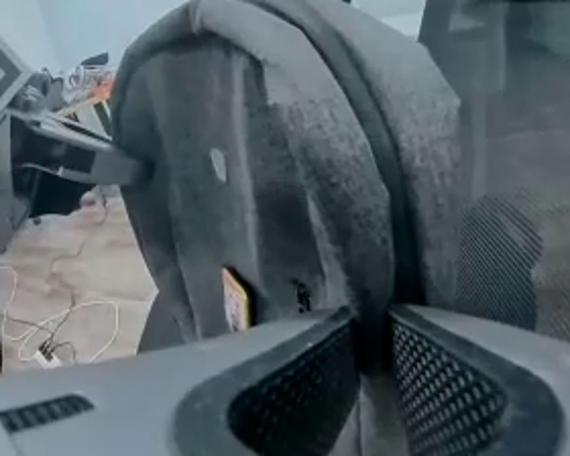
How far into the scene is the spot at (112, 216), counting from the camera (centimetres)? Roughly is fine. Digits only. 227
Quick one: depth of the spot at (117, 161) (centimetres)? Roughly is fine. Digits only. 24
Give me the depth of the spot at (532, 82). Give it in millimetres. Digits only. 193
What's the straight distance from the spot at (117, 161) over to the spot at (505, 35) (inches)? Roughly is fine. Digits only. 15
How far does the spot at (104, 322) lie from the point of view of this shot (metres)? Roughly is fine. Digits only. 1.66
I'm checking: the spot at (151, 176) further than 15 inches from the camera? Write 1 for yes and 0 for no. 0
